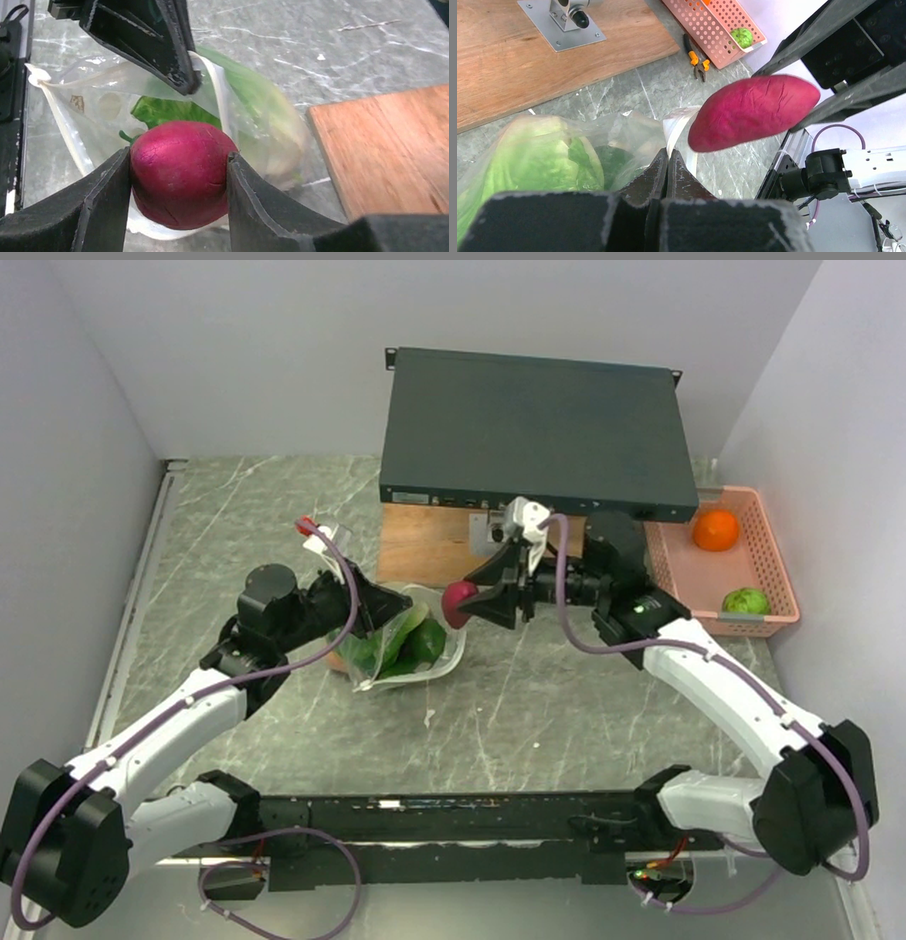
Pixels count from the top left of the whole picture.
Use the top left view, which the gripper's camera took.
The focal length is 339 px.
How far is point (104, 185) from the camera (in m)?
0.10
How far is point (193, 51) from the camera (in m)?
0.22
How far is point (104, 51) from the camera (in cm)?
52.5
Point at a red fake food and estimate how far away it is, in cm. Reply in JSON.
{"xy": [179, 191], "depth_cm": 12.9}
